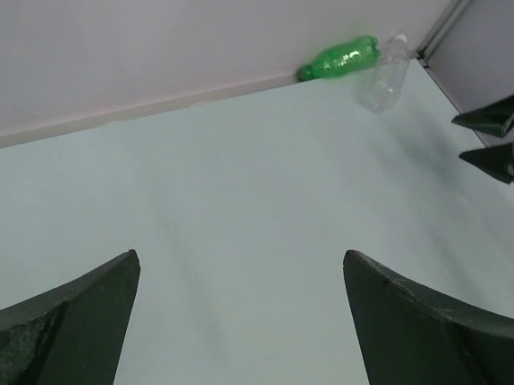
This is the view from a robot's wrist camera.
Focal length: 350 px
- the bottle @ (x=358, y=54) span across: 5.7 cm
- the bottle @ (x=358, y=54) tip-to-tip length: 16.7 cm
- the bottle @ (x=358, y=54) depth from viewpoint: 71.7 cm
